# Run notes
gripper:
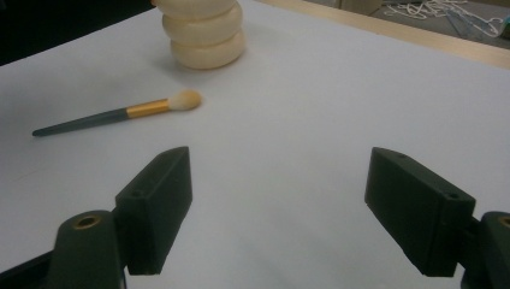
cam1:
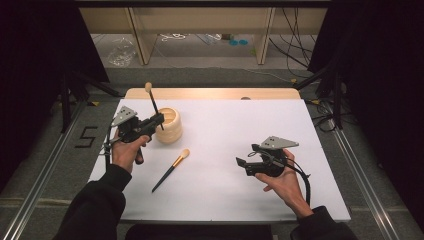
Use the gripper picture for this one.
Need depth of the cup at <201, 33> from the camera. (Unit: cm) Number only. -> 30.5
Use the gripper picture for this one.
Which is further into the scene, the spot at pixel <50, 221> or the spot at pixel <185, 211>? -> spot at pixel <50, 221>
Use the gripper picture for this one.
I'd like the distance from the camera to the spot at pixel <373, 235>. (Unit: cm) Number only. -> 18.5
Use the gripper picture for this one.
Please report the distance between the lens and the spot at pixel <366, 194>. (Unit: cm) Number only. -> 10.2
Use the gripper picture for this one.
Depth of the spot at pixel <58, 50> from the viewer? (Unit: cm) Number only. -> 42.4
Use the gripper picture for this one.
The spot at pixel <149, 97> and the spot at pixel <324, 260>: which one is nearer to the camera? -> spot at pixel <324, 260>
